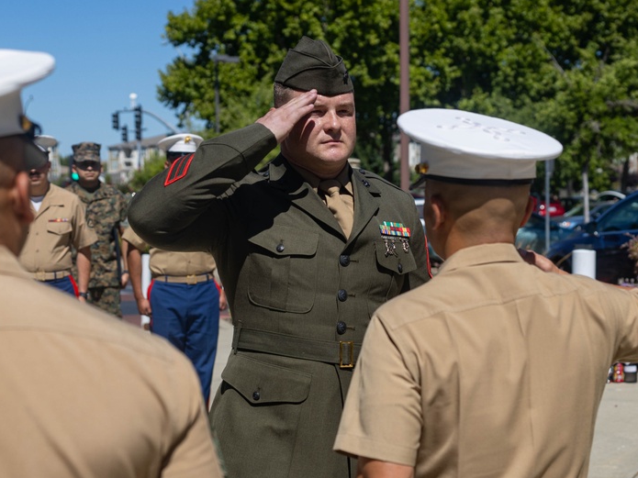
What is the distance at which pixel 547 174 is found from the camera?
17.1m

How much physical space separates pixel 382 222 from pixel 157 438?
6.81ft

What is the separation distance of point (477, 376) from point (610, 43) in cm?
4078

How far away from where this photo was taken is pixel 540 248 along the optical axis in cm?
2232

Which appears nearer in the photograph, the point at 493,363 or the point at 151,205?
the point at 493,363

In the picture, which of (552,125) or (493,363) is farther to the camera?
(552,125)

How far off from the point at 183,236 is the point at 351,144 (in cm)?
64

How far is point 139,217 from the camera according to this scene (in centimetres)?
326

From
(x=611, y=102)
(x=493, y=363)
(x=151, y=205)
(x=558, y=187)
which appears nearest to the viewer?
(x=493, y=363)

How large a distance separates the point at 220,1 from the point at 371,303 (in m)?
34.5

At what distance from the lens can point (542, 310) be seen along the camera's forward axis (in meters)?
2.30

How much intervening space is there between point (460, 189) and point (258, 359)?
1132mm

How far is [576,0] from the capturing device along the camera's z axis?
40.2m

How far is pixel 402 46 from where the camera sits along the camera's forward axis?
47.1ft

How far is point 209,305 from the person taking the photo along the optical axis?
7.75m

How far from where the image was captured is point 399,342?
217 cm

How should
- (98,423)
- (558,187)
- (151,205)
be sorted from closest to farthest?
(98,423)
(151,205)
(558,187)

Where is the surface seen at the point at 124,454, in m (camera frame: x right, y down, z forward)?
(-0.27, 0.30, 1.46)

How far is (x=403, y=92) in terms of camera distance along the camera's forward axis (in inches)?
562

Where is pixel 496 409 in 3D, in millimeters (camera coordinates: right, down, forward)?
(369, 356, 2208)

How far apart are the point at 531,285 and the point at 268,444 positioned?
3.79 ft

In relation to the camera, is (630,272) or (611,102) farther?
(611,102)

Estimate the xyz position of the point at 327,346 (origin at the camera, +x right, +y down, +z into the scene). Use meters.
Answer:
(0.03, 0.33, 3.24)
